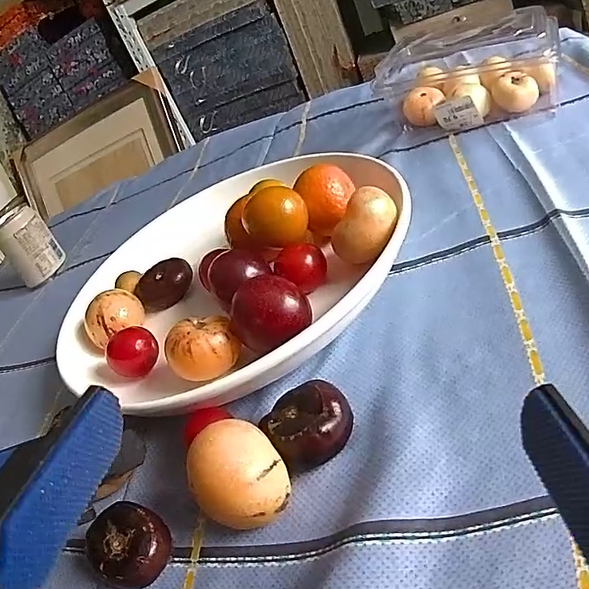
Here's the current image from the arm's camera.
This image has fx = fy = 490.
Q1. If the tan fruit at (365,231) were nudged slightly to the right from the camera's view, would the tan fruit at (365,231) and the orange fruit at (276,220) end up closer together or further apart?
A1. Further apart.

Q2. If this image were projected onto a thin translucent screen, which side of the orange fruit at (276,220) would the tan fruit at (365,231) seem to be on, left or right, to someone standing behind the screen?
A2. Left.

